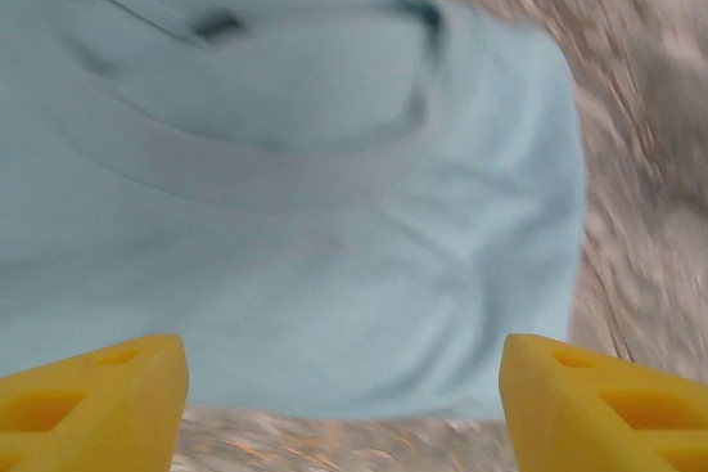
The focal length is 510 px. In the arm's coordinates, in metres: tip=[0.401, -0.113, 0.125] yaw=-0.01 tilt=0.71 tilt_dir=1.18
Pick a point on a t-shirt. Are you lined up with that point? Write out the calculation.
T-shirt: at (319, 179)
Going straight down, the gripper lands at: (262, 321)
Error right in the picture ≈ 0.021 m
Error up in the picture ≈ 0.054 m
Picture right, in the arm's axes = (cos(yaw), sin(yaw)) = (cos(-0.01), sin(-0.01)) = (1.000, -0.010)
Picture up, in the arm's axes = (-sin(yaw), cos(yaw)) = (0.010, 1.000)
Move = error right * picture right + error up * picture up = 0.021 * (1.000, -0.010) + 0.054 * (0.010, 1.000) = (0.022, 0.054) m
Target = tip + move = (0.401, -0.113) + (0.022, 0.054) = (0.423, -0.059) m
Distance to move = sqrt(0.022^2 + 0.054^2) = 0.058 m
Lined up (within 0.02 m)? 0.058 >= 0.02, so no
